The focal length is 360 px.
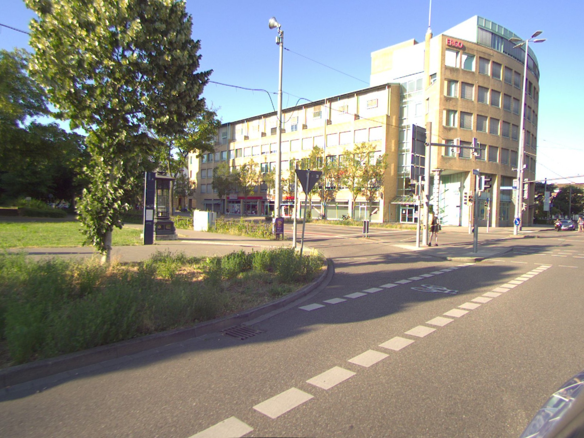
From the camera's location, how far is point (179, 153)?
33.0 meters

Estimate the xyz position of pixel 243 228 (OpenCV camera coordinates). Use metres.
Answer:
(-3.17, 0.58, 23.57)

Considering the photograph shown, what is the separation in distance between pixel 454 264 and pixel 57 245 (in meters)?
13.2

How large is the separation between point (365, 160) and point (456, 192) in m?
12.7

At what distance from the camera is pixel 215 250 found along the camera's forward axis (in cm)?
1330

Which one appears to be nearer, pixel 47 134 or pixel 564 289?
pixel 564 289

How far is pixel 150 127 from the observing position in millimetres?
7616

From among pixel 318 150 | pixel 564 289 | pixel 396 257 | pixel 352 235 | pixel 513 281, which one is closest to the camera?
pixel 564 289

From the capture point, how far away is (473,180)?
4641cm

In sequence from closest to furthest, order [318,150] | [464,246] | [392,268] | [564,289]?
[564,289] → [392,268] → [464,246] → [318,150]

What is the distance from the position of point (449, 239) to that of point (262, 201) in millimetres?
52175

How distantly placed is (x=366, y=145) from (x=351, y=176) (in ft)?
16.0

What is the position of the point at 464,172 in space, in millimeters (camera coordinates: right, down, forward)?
(22155, -5723, 47810)

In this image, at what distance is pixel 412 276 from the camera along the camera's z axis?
9466mm

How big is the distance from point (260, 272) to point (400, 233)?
20559 millimetres

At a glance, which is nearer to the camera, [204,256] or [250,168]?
[204,256]

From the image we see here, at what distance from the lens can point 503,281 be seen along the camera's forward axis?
8.82 meters

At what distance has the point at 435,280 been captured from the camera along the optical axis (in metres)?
8.91

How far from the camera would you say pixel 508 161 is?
1977 inches

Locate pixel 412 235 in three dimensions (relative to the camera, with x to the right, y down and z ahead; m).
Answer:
(8.46, 1.10, 25.90)

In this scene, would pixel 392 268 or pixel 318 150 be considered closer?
pixel 392 268

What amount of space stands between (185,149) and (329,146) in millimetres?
32399

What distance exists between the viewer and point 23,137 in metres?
28.0
